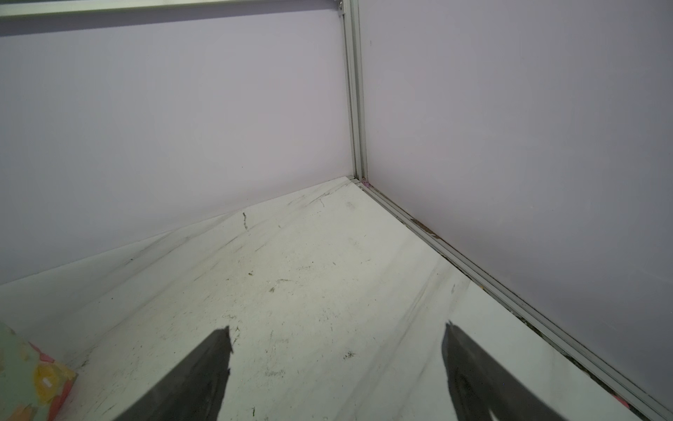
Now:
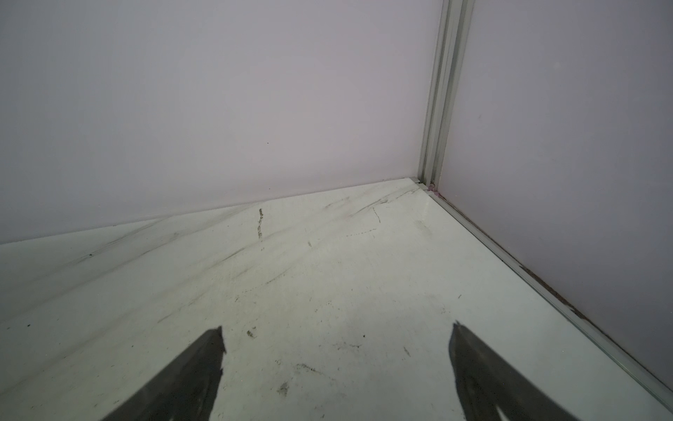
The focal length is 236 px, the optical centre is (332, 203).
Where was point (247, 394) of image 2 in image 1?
[253, 295]
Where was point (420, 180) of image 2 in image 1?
[354, 177]
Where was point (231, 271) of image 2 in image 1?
[232, 249]
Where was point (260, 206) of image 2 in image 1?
[243, 211]
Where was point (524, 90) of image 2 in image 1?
[391, 115]
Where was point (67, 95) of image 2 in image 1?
[103, 156]
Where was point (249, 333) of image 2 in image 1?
[249, 273]
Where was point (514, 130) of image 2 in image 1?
[393, 138]
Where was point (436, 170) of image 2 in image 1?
[364, 166]
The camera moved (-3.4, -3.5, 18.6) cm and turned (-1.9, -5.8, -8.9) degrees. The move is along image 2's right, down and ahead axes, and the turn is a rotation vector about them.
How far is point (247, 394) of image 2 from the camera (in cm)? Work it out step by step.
Same point in image 1: (253, 295)
Lens distortion: small, but non-square pixels can throw off triangulation
Depth ≈ 17.8 cm
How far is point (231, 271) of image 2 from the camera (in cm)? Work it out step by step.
Same point in image 1: (232, 249)
Lens distortion: small
Without the rotation = (232, 249) rotated by (1.9, 5.8, 8.9) degrees = (254, 226)
Disparity in y = 226 - 271 = -45 px
Pixels from centre = 226 - 203 = 23 px
Depth = (focal length · move down - pixels from centre · move ahead) / disparity = (236 · (-3.5) - 23 · 18.6) / (-45) = (-826 - 427.8) / (-45) = -1253.8 / (-45) = 27.9 cm
